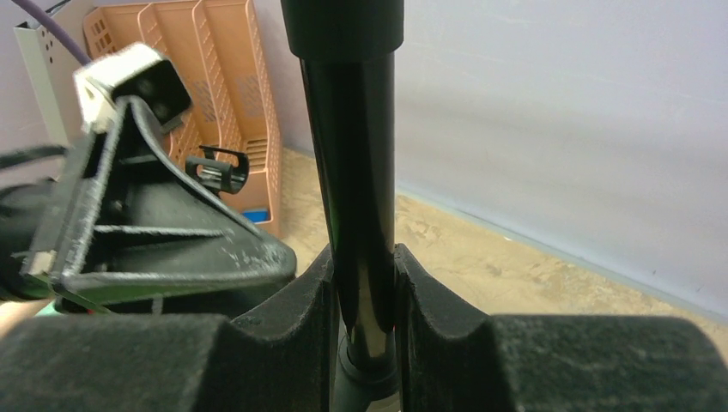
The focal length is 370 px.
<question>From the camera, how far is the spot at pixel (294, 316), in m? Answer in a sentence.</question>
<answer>The distance between the lens and the spot at pixel (294, 316) is 0.08 m.</answer>
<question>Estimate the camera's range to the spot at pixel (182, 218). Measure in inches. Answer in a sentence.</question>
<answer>In camera coordinates, the spot at pixel (182, 218) has a depth of 6 in.</answer>
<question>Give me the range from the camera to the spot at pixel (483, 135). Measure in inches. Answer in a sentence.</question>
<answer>From the lens, the spot at pixel (483, 135) is about 21 in away.</answer>
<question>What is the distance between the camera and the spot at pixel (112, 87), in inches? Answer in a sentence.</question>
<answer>Along the camera's viewing axis, the spot at pixel (112, 87) is 8 in out.</answer>
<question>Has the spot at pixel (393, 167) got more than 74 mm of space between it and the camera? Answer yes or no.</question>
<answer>Yes.</answer>
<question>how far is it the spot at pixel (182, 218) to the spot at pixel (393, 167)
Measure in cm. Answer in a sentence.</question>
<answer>The direct distance between the spot at pixel (182, 218) and the spot at pixel (393, 167) works out to 11 cm.</answer>
